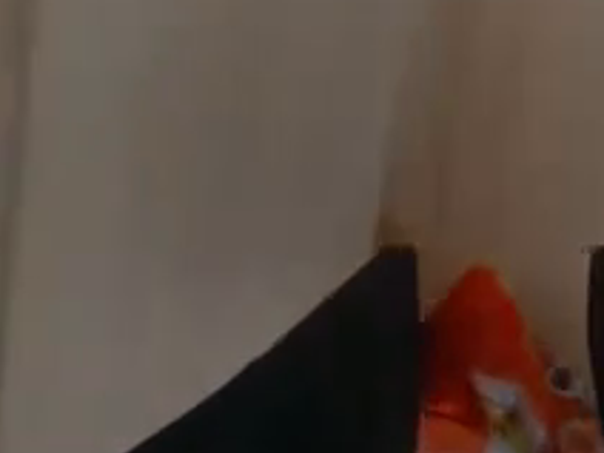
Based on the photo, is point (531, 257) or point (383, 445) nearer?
point (383, 445)

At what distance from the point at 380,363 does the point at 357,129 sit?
5.5cm

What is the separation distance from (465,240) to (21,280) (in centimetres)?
6.1

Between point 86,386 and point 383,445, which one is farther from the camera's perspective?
point 86,386

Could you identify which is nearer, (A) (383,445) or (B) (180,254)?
(A) (383,445)

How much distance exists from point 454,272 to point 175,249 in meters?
0.039

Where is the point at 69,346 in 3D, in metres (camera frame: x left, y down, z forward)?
(0.031, 0.016, 0.136)

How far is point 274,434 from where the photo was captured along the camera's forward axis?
6.6 centimetres

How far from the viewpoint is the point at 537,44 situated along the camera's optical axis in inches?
4.85

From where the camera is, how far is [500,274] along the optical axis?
0.435ft

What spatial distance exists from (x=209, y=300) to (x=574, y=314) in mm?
53

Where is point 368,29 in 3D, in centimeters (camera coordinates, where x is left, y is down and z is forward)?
(-0.9, -2.6, 12.3)

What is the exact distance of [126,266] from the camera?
132mm

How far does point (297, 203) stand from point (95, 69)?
0.105 ft

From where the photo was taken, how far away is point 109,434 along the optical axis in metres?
0.140

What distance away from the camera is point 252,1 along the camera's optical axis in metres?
0.122

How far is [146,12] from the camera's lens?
0.122 meters

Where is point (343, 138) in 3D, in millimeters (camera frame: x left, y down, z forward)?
(-6, -12, 128)

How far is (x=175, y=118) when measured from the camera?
0.126 m

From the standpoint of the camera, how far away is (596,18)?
0.400 ft

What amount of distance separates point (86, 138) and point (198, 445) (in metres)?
0.070
